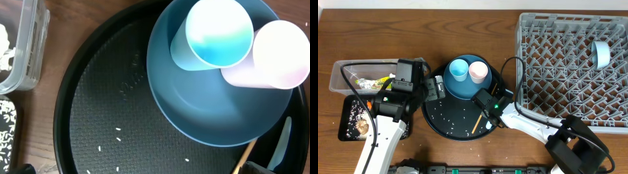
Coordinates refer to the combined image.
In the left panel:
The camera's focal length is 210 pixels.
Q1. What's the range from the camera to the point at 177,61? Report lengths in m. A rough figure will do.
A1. 0.29 metres

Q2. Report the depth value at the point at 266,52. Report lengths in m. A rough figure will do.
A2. 0.24 metres

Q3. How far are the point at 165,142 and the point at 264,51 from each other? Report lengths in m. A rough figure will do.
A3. 0.16 metres

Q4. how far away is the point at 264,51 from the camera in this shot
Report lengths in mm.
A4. 243 millimetres

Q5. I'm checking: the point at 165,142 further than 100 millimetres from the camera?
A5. Yep

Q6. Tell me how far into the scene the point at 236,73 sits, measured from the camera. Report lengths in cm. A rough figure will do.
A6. 28 centimetres

